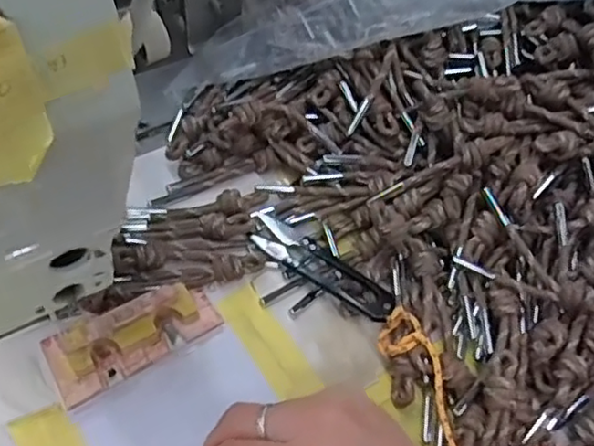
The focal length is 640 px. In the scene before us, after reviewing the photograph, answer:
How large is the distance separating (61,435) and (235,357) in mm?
92

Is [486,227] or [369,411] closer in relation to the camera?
[369,411]

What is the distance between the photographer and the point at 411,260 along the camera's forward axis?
36.2 centimetres

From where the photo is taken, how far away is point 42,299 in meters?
0.25

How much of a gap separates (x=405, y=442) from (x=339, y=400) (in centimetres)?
3.8

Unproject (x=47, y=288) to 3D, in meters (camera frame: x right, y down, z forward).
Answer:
(-0.094, 0.025, 0.241)

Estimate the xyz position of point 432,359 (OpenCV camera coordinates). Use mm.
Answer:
(69, 69, 324)

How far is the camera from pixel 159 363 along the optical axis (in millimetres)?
330

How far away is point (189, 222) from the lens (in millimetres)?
373

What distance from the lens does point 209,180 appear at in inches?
15.53

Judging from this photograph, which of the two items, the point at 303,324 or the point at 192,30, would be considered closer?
the point at 303,324

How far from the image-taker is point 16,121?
16.2 cm

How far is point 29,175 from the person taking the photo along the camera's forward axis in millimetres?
173

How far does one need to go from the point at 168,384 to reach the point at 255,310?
0.06 metres

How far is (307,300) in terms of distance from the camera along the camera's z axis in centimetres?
36.2

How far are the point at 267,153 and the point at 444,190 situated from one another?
4.33 inches

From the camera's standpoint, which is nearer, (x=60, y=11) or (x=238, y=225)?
(x=60, y=11)

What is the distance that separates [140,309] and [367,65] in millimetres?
204

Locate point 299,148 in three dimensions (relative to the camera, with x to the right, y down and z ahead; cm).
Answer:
(0.2, -4.6, 40.0)

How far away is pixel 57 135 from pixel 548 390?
0.27m

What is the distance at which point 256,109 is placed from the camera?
15.26 inches

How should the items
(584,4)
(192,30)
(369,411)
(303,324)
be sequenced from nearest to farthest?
(369,411) < (303,324) < (584,4) < (192,30)

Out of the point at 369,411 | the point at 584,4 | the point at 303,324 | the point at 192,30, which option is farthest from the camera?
the point at 192,30
